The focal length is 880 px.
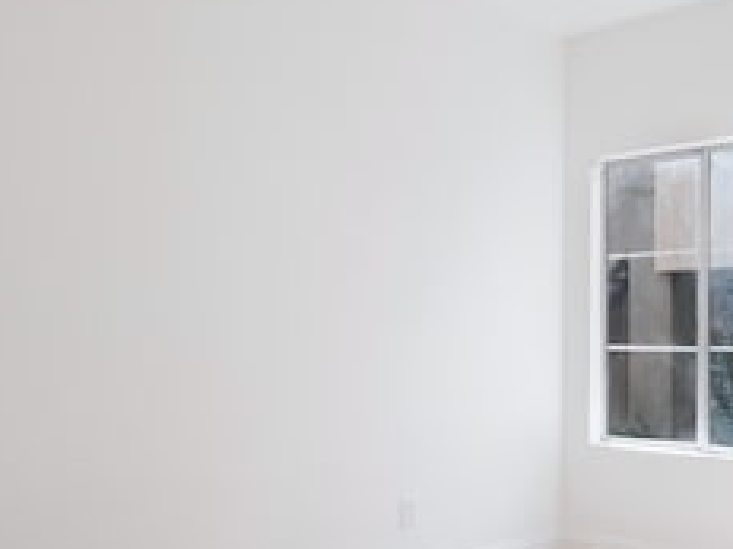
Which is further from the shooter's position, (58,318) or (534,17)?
(534,17)

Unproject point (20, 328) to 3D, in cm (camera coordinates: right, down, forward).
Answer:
(-103, 18, 295)

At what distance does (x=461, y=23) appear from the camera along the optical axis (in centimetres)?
421

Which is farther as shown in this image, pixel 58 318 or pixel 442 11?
pixel 442 11

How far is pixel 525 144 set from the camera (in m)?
4.47

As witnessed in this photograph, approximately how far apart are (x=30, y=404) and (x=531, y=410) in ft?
7.84

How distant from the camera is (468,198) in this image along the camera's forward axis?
13.8 ft

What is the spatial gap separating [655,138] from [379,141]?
1.40 meters

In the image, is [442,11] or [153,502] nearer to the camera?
[153,502]

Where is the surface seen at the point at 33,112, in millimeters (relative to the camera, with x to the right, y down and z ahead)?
(-992, -491, 3009)

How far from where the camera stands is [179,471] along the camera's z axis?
10.7 feet

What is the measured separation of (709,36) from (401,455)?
2.41 m

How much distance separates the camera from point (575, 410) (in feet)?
14.8

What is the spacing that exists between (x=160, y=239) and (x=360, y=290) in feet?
2.88

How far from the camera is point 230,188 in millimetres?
3413

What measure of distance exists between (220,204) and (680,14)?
2.38 metres

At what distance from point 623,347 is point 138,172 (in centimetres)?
253

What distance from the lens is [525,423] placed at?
14.4ft

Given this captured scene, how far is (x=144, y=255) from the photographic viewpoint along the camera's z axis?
320 centimetres

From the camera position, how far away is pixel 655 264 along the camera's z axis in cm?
431

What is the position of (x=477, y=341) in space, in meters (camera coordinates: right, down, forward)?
(0.56, 0.32, 4.20)
